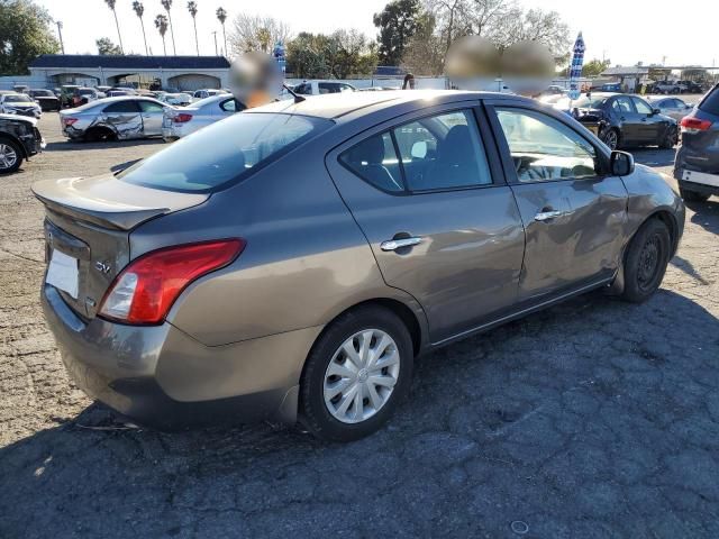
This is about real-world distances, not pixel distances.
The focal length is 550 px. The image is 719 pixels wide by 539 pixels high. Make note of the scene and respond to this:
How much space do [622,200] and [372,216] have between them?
88.1 inches

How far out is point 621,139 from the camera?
1400cm

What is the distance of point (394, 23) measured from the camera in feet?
224

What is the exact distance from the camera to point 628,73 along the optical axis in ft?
224

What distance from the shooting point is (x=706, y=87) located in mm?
64438

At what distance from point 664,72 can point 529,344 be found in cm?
8621

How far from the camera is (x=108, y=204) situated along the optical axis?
7.58 ft

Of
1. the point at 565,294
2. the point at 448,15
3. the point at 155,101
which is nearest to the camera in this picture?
the point at 565,294

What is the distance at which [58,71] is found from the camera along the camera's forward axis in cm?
6212

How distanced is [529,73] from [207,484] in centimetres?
1000

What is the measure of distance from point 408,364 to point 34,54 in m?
80.0

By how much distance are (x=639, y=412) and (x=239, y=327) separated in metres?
2.22

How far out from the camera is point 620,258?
4059 millimetres

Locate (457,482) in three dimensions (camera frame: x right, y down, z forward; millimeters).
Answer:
(439, 951, 2451)

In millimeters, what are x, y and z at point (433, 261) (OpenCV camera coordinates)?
(368, -42, 2746)

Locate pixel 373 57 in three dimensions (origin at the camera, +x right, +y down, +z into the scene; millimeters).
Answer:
(1417, -21368, 55375)

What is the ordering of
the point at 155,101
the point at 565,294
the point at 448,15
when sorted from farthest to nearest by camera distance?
the point at 448,15 > the point at 155,101 > the point at 565,294

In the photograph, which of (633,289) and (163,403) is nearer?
(163,403)

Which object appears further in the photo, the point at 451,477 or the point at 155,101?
the point at 155,101

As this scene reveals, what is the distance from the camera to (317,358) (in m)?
2.44

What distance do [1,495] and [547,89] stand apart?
39.6 feet

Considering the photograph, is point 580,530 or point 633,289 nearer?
point 580,530

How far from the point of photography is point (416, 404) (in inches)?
121
